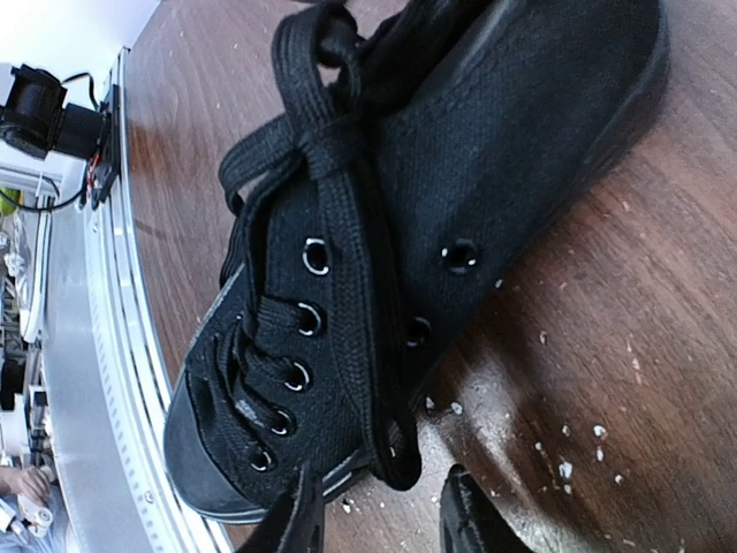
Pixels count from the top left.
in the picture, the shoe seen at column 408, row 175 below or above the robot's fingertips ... Above.
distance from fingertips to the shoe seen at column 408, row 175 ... 3 in.
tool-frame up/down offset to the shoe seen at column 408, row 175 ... Up by 3 in.
